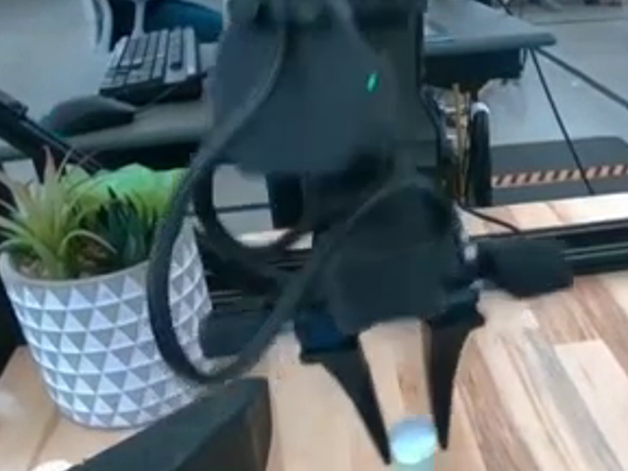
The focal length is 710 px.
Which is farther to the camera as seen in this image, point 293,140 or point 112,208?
point 112,208

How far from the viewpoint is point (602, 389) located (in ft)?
1.640

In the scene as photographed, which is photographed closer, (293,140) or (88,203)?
(293,140)

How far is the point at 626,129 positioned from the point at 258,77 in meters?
3.438

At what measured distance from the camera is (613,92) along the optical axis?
3860mm

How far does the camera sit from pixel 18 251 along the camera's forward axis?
1.720 feet

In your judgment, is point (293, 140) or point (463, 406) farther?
point (463, 406)

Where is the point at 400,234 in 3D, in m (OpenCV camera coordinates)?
(0.036, 0.000, 0.290)

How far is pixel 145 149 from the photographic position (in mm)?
967

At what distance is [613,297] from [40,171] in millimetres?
494

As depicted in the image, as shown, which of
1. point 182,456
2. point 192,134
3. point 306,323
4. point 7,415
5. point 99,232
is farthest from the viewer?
point 192,134

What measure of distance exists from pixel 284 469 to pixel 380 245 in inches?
9.60

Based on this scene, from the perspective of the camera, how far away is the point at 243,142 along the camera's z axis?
27.0 centimetres

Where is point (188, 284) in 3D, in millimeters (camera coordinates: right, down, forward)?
(-88, 36, 528)

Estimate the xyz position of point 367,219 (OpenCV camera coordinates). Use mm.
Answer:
(23, -6, 292)

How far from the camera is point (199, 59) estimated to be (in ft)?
4.043

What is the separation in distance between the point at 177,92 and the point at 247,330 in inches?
31.90

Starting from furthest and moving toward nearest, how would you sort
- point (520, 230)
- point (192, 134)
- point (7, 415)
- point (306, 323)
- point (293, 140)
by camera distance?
point (192, 134)
point (520, 230)
point (7, 415)
point (306, 323)
point (293, 140)

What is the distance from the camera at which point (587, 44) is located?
4780mm

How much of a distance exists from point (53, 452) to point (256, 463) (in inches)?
18.66

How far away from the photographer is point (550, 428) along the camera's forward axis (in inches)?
18.50

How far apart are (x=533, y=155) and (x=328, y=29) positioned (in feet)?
9.924

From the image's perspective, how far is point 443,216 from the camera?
29.3 centimetres
